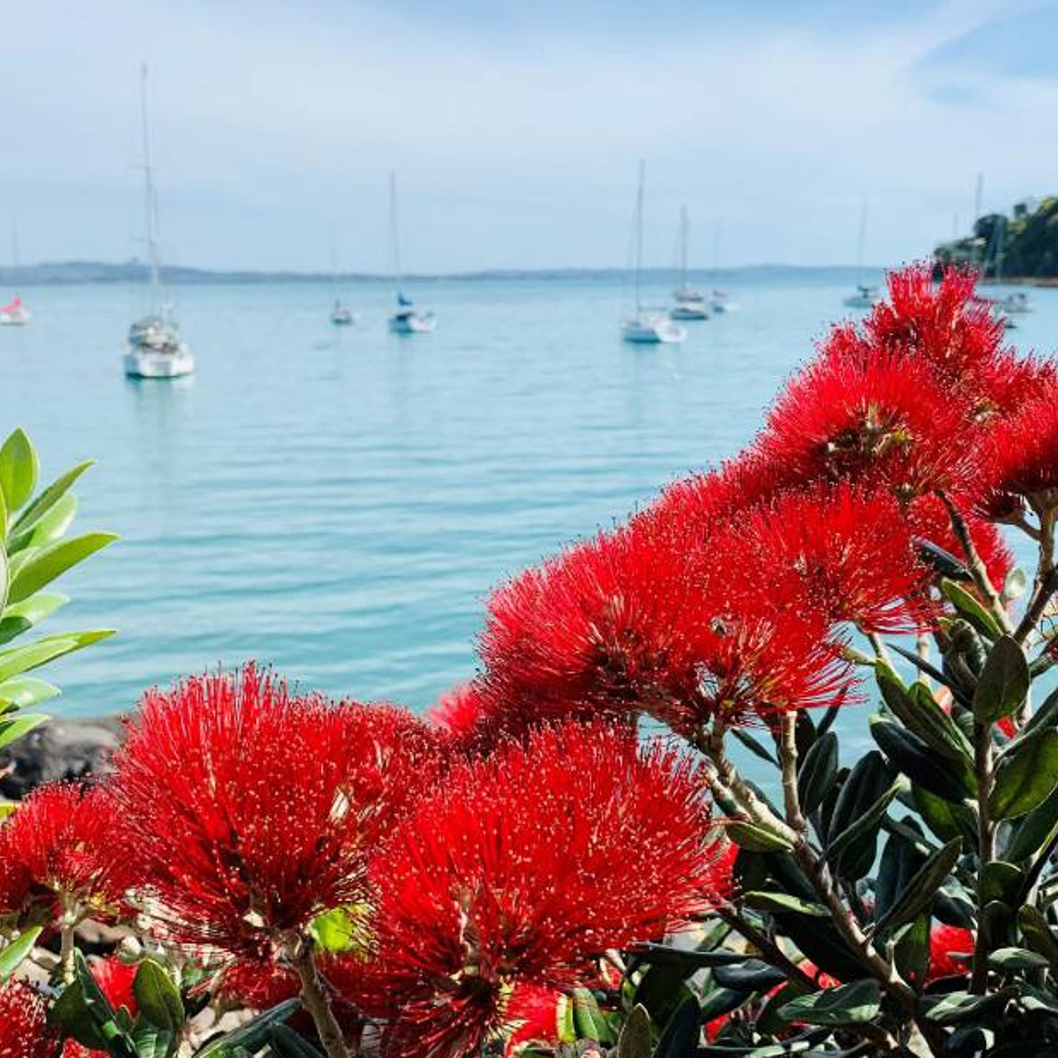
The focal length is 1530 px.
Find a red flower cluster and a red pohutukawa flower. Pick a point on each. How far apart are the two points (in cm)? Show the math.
Red flower cluster: at (264, 800), depth ≈ 42.8 cm
Red pohutukawa flower: at (657, 631), depth ≈ 50.9 cm
Difference in the image plane ≈ 12.3 cm
Depth difference = 50.9 − 42.8 = 8.1 cm
Total distance = √(difference in the image plane² + depth difference²) = √(12.3² + 8.1²) = 14.7 cm
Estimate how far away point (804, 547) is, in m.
0.589
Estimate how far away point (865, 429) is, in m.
0.688
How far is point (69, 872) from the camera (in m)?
0.642
